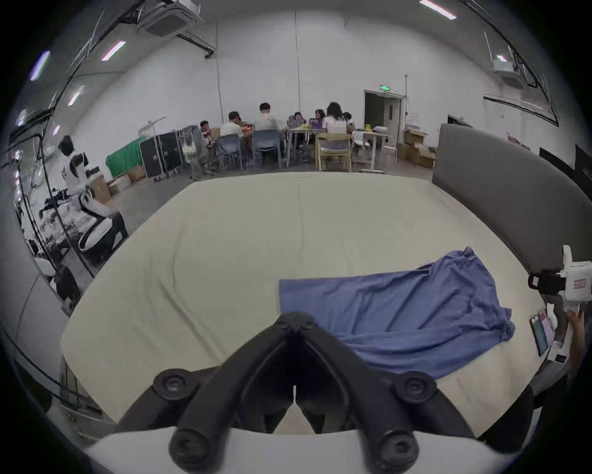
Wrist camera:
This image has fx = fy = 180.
Q1. Estimate the distance from the camera to pixel <305, 110>.
A1. Around 454 cm.

Q2. Find the distance between pixel <436, 326> and the camera.
A2. Around 28 cm.

Q3. What's the distance from my viewpoint to pixel <388, 260>?
A3. Around 47 cm.

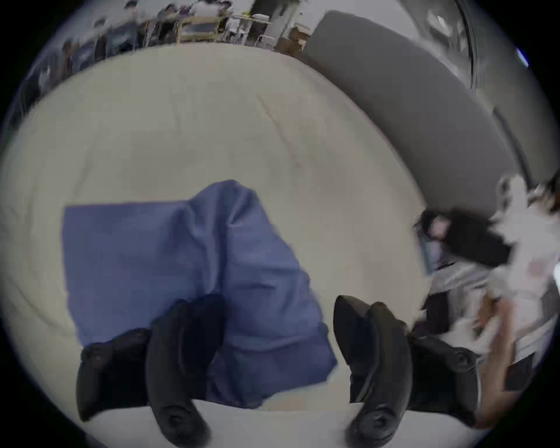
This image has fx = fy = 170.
Q4. Estimate the distance from the camera to pixel <341, 283>.
A4. Around 20 cm.

Q5. Find the distance between pixel <400, 195> and the camera.
A5. Around 40 cm.

Q6. What's the distance from my viewpoint to pixel <304, 227>?
A6. Around 21 cm.

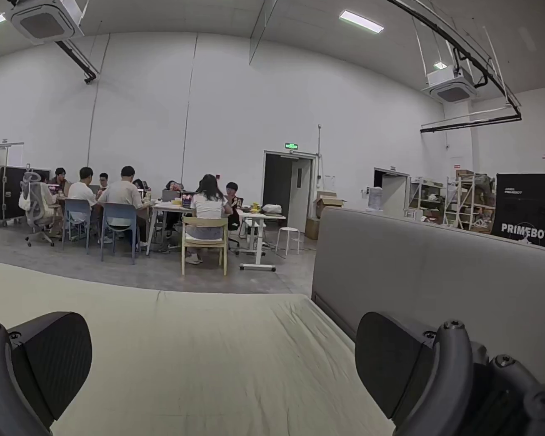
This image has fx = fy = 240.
Q7. Estimate the distance from the camera to pixel <301, 63>.
A7. Around 603 cm.

Q8. Find the distance between pixel <128, 50> and the camera.
A8. Around 446 cm.

Q9. What's the distance from my viewpoint to pixel <144, 221>?
A9. Around 309 cm.

